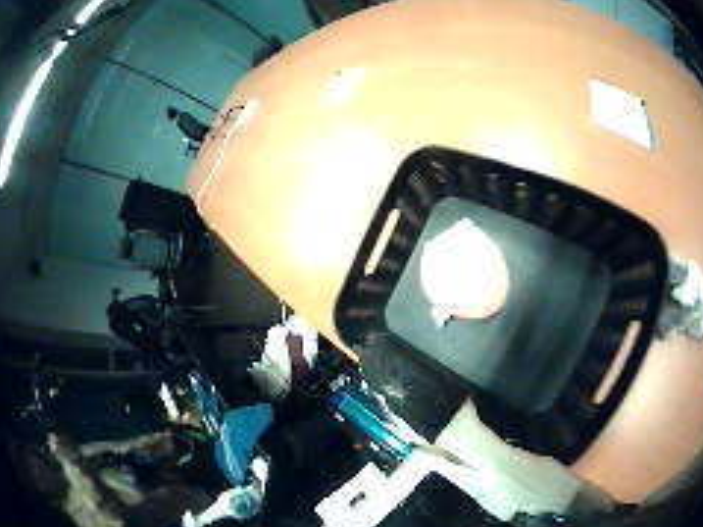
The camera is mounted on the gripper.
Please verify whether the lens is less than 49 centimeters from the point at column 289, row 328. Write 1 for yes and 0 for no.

0

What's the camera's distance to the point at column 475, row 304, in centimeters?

24.5 centimeters

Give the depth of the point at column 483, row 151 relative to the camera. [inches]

13.7 inches

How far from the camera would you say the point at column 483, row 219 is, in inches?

13.0 inches

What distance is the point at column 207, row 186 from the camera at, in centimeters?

122.0 centimeters

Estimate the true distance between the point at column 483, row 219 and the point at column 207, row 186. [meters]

1.508 meters

